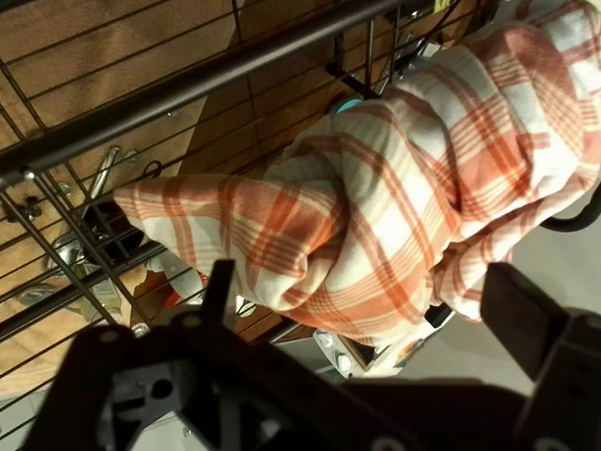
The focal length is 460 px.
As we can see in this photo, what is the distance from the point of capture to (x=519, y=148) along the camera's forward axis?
259 millimetres

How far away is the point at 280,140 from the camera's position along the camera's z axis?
0.734m

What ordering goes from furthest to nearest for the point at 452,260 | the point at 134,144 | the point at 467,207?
the point at 134,144 → the point at 452,260 → the point at 467,207

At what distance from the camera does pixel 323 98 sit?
72.1cm

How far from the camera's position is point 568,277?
6.431ft

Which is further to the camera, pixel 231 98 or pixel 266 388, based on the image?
pixel 231 98

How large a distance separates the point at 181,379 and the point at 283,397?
4.1 cm

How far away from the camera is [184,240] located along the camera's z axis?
251 mm

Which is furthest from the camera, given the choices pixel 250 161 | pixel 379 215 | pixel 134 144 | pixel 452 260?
pixel 250 161

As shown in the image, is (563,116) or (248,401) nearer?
(248,401)

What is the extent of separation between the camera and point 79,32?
1.508 ft

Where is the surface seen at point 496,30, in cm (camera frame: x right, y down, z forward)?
(11.3, -11.3, 27.4)

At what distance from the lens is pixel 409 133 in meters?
0.259

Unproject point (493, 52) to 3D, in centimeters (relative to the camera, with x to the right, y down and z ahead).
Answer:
(10.7, -9.7, 26.5)

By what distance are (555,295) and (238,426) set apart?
2208 mm

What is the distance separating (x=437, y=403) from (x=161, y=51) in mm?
526

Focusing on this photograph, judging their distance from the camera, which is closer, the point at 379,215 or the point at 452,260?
the point at 379,215

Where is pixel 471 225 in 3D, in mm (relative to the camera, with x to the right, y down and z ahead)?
(102, 0, 283)

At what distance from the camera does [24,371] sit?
747mm

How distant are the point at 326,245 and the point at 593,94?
179 millimetres

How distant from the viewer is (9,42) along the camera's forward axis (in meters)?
0.430

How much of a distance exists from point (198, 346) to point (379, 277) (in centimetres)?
16.5

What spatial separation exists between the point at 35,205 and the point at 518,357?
572 millimetres
